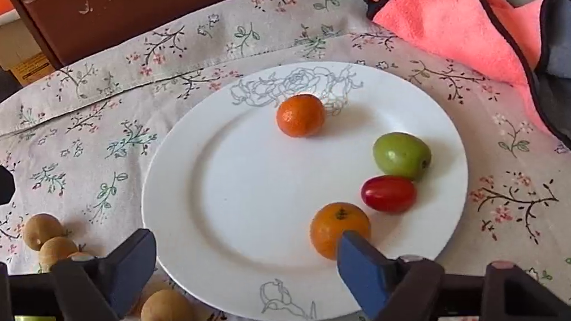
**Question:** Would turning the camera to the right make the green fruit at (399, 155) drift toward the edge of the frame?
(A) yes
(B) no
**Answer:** (B) no

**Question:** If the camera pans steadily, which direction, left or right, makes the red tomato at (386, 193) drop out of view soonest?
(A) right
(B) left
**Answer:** (B) left

